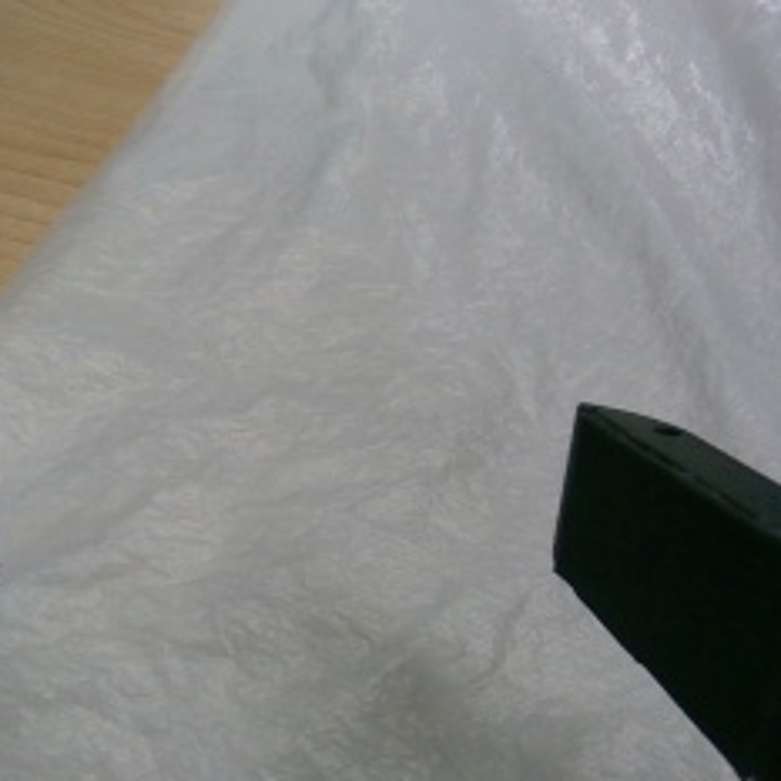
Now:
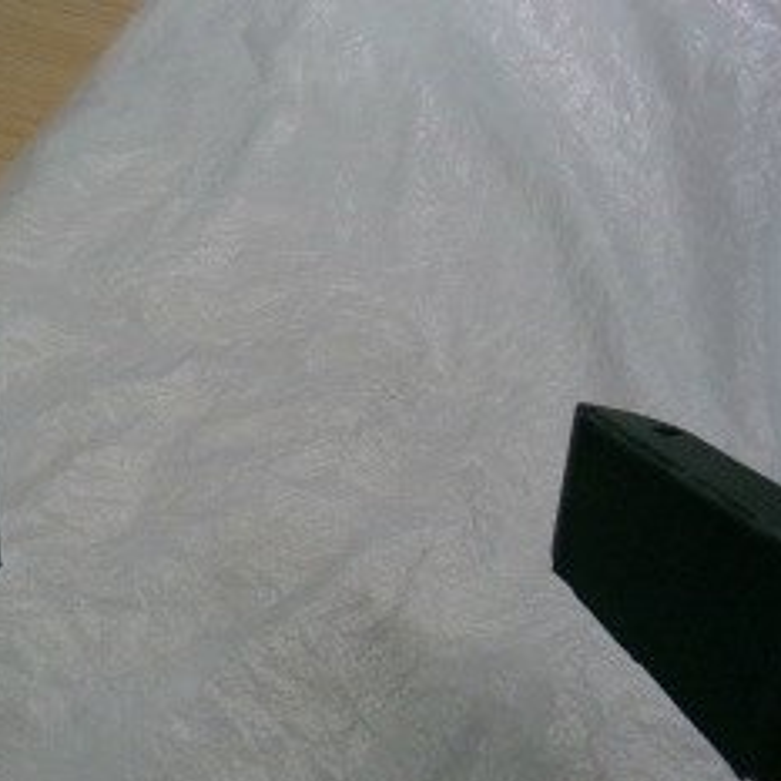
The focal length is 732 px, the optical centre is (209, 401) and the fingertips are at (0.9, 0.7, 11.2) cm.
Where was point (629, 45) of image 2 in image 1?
[710, 73]
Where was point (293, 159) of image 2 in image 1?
[365, 188]
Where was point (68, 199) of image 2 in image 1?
[139, 227]
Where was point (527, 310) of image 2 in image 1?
[617, 349]
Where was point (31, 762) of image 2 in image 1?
out of view
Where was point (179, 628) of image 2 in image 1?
[266, 676]
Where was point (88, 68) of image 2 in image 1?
[153, 94]
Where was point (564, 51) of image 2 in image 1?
[642, 79]
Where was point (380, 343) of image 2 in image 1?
[464, 382]
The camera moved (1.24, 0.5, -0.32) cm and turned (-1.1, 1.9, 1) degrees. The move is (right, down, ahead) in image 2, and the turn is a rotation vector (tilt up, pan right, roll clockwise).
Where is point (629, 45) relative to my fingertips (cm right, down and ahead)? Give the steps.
Match in image 1: (710, 73)
Lens distortion: small
With the camera's turn undone = (710, 73) rotated by (1.1, -1.9, -1) degrees = (674, 55)
Shift in x = 674 - 629 = 45 px
Pixels from centre = 674 - 209 = 465 px
Depth = (focal length * move right - pixels from centre * move ahead) / shift = (732 * 1.24 - 465 * (-0.32)) / 45 = (907.68 - (-148.8)) / 45 = 1056.48 / 45 = 23.5 cm
Right of the camera ≈ 13.6 cm
Down from the camera ≈ -11.6 cm
Offset = (right, down, depth) - fingertips = (13.6, -11.6, 23.5) - (0.9, 0.7, 11.2) = (12.7, -12.3, 12.3) cm
Between the fingers? no
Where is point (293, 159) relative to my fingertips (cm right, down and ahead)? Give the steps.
Match in image 1: (365, 188)
Lens distortion: small
With the camera's turn undone = (365, 188) rotated by (1.1, -1.9, -1) degrees = (337, 172)
Shift in x = 337 - 293 = 44 px
Pixels from centre = 337 - 209 = 128 px
Depth = (focal length * move right - pixels from centre * move ahead) / shift = (732 * 1.24 - 128 * (-0.32)) / 44 = (907.68 - (-40.96)) / 44 = 948.64 / 44 = 21.6 cm
Right of the camera = (x - centre x) * depth / focal length = (293 - 209) * 21.6 / 732 = 2.5 cm
Down from the camera = (y - centre y) * depth / focal length = (159 - 401) * 21.6 / 732 = -7.1 cm
Offset = (right, down, depth) - fingertips = (2.5, -7.1, 21.6) - (0.9, 0.7, 11.2) = (1.6, -7.8, 10.4) cm
Between the fingers? no
